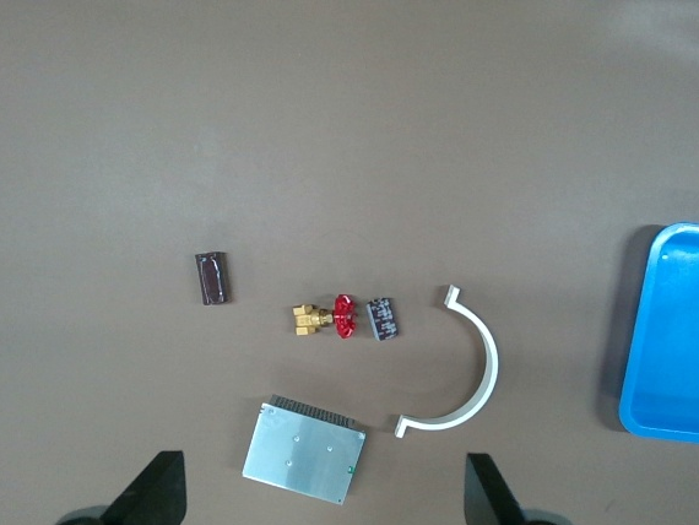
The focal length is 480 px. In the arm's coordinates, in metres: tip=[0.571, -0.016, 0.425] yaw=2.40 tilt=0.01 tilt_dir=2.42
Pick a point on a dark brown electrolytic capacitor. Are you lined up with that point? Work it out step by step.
Dark brown electrolytic capacitor: pixel (212, 270)
Spot straight below the gripper: (344, 324)
Offset right in the picture ≈ -0.156 m
Offset up in the picture ≈ 0.064 m
Picture right, in the arm's axes = (cos(yaw), sin(yaw)) = (cos(2.40), sin(2.40)) = (-0.737, 0.675)
Picture up, in the arm's axes = (-sin(yaw), cos(yaw)) = (-0.675, -0.737)
Move = offset right × picture right + offset up × picture up = -0.156 × (-0.737, 0.675) + 0.064 × (-0.675, -0.737) = (0.072, -0.152) m
New position = tip + move = (0.571, -0.016) + (0.072, -0.152) = (0.643, -0.168) m
Length of the move = √(0.072² + (-0.152)²) = 0.168 m
Lined up (within 0.02 m)? 0.168 ≥ 0.02, so no
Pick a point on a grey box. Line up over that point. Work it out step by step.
Grey box: pixel (305, 448)
Spot straight below the gripper: (344, 324)
Offset right in the picture ≈ -0.050 m
Offset up in the picture ≈ -0.151 m
Picture right, in the arm's axes = (cos(yaw), sin(yaw)) = (cos(2.40), sin(2.40)) = (-0.737, 0.675)
Picture up, in the arm's axes = (-sin(yaw), cos(yaw)) = (-0.675, -0.737)
Move = offset right × picture right + offset up × picture up = -0.050 × (-0.737, 0.675) + (-0.151) × (-0.675, -0.737) = (0.139, 0.078) m
New position = tip + move = (0.571, -0.016) + (0.139, 0.078) = (0.710, 0.062) m
Length of the move = √(0.139² + 0.078²) = 0.159 m
Lined up to begin with (within 0.02 m)? 0.159 ≥ 0.02, so no
